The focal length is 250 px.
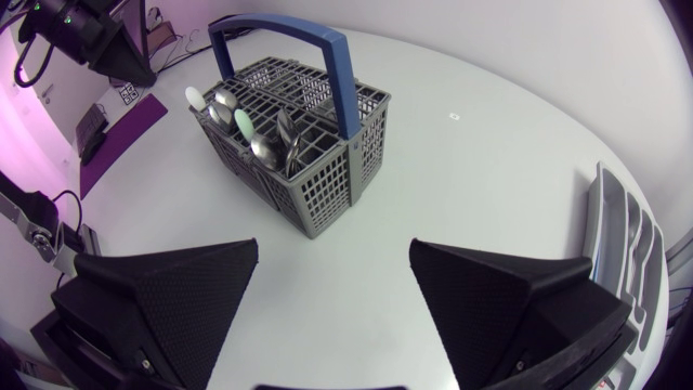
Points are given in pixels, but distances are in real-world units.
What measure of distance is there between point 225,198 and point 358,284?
22.0cm

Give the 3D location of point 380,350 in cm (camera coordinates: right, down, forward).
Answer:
(4.4, 16.9, 20.4)

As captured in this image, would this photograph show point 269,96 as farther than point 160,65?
No

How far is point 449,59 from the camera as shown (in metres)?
0.534

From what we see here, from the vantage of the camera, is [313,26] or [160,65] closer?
[313,26]

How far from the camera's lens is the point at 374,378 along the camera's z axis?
0.186 metres

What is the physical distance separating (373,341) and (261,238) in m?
0.178

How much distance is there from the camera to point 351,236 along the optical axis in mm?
284

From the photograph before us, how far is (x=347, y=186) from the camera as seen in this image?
0.889 feet

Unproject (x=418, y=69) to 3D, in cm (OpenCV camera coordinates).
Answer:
(18.8, -25.8, 50.0)

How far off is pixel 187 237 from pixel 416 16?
0.717m

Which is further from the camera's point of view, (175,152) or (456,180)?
(175,152)

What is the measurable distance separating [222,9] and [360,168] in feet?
4.305

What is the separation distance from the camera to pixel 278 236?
291 mm

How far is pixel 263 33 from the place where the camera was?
2.498 feet

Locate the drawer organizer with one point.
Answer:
[619,232]

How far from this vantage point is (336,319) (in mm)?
229

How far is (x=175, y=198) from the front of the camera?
34.0 centimetres
